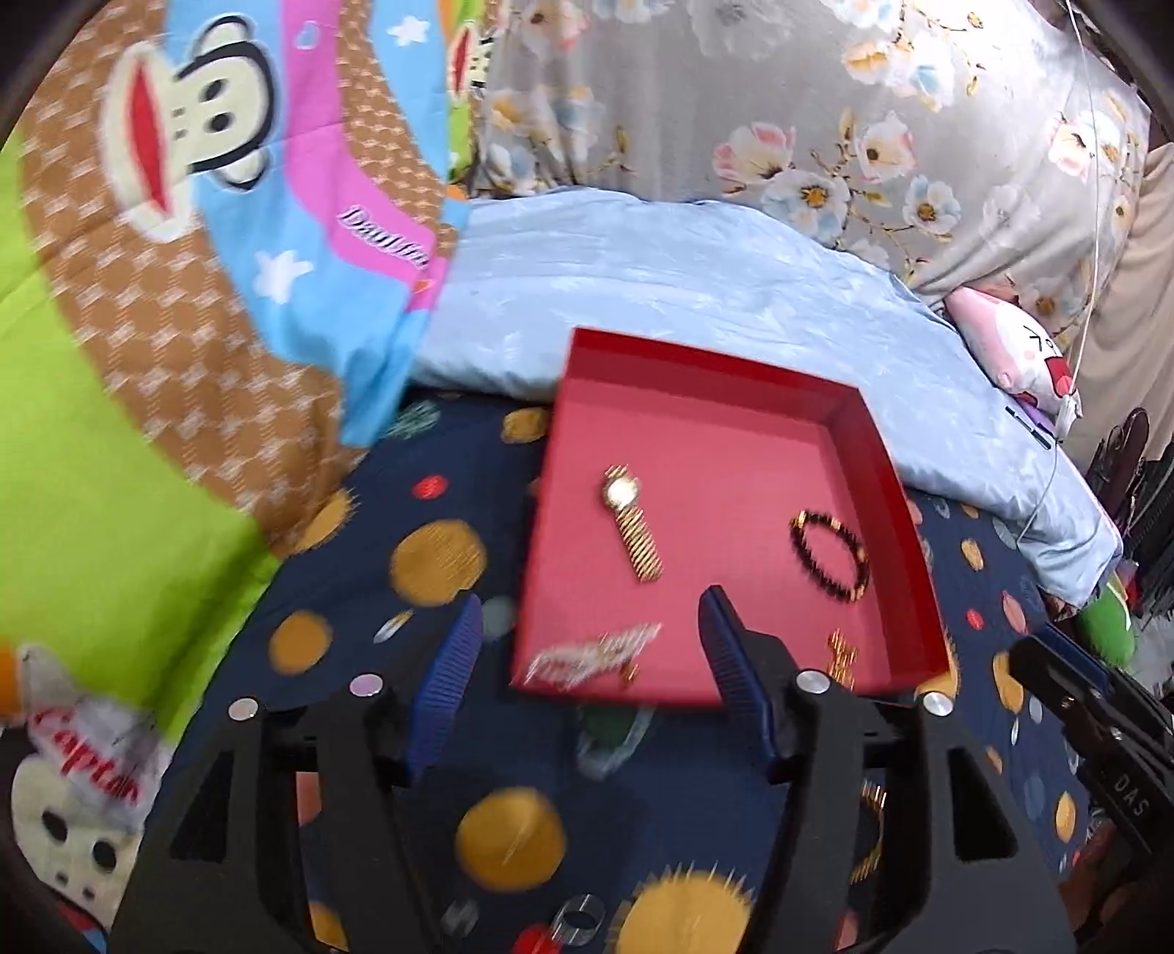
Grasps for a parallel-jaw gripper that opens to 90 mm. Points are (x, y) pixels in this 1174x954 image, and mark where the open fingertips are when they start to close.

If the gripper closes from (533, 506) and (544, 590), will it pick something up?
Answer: No

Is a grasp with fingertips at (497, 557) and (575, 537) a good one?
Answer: Yes

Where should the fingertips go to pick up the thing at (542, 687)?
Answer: [[506, 558], [567, 545]]

